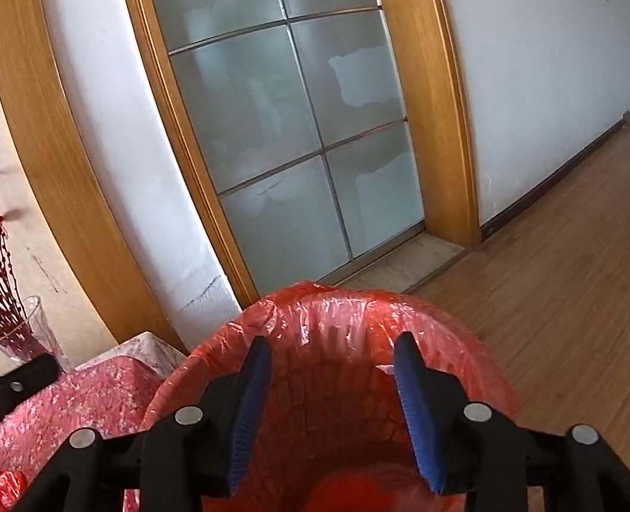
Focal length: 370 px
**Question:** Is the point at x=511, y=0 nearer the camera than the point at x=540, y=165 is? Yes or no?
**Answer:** yes

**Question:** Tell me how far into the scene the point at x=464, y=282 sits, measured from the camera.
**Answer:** 1.37 m

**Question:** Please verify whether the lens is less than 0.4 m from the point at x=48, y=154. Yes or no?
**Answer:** no

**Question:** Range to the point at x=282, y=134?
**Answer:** 1.27 m

